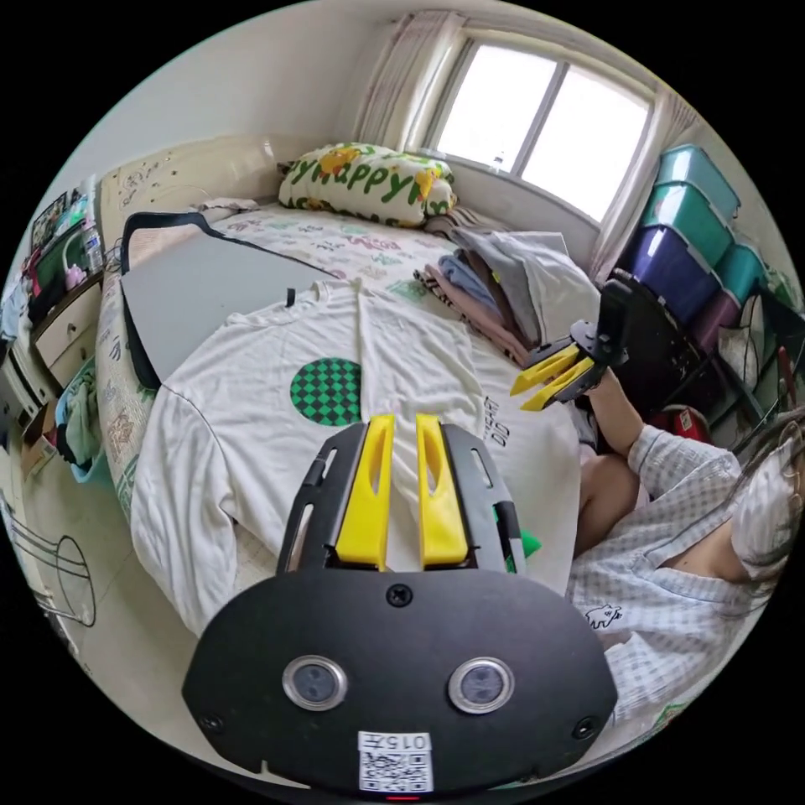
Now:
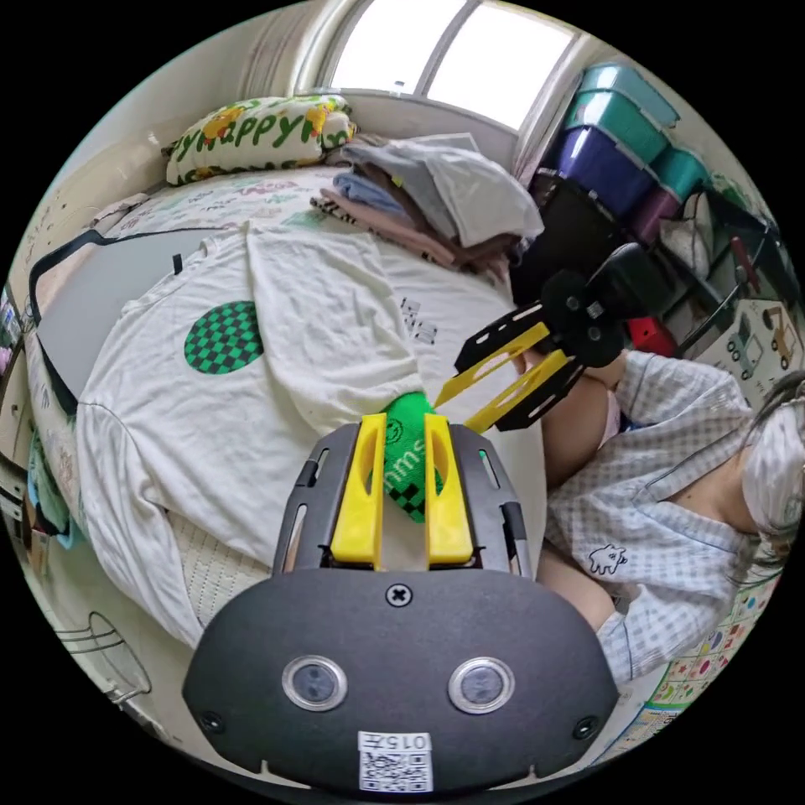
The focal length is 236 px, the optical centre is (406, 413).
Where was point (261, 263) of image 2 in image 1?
[369, 328]
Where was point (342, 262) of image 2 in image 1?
[439, 350]
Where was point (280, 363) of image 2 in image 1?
hidden
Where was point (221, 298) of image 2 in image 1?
[330, 351]
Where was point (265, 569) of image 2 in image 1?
hidden
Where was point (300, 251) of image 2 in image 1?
[405, 326]
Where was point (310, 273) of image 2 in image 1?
[412, 353]
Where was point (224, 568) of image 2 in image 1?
hidden
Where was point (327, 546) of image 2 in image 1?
on the gripper
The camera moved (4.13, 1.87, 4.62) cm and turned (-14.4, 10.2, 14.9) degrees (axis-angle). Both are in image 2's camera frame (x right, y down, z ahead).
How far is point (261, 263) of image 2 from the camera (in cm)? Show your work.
Match in image 1: (369, 328)
Lens distortion: too large to triangulate
Depth by eye ≈ 25.5 cm
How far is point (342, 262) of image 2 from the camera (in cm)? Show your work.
Match in image 1: (439, 350)
Lens distortion: too large to triangulate
Depth by eye ≈ 28.2 cm
